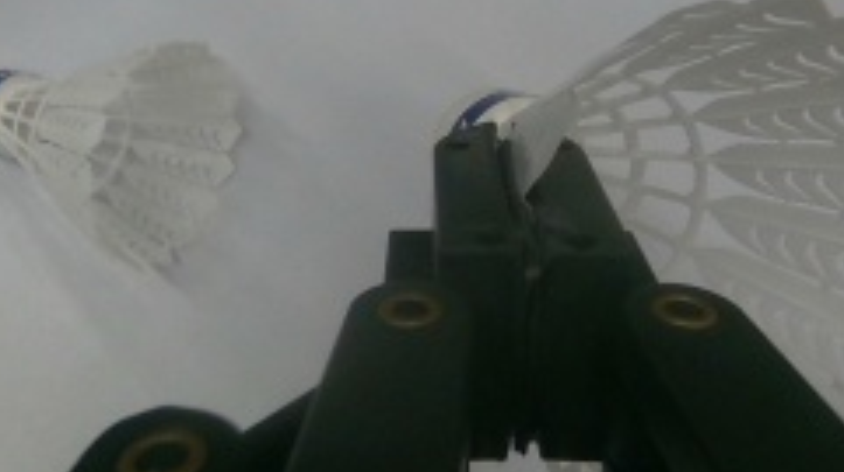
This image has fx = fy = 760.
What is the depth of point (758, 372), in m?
0.06
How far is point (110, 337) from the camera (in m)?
0.21
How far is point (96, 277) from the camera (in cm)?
22.2
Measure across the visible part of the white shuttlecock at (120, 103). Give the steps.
Real size ~ 4.9 cm
Edge pixels: (50, 191), (169, 44)
Apparent size = sqrt((169 - 50)**2 + (191 - 44)**2) = 189 px
